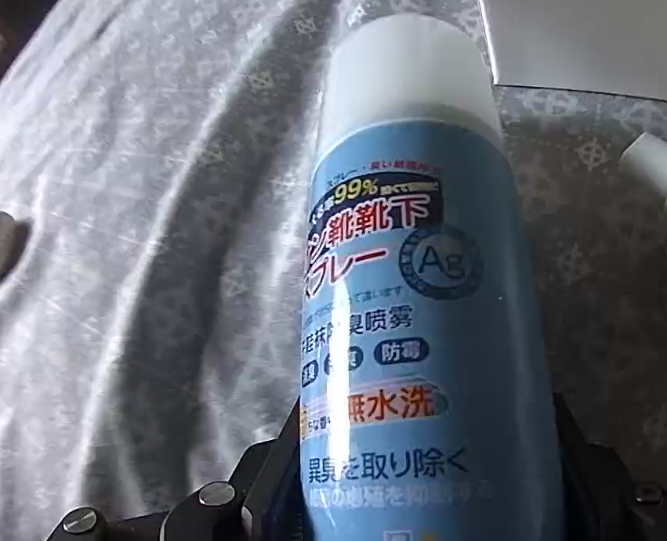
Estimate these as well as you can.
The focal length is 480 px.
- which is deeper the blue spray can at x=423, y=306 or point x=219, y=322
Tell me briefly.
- Point x=219, y=322 is further away.
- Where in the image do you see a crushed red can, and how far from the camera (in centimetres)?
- I can't find the crushed red can in this picture.
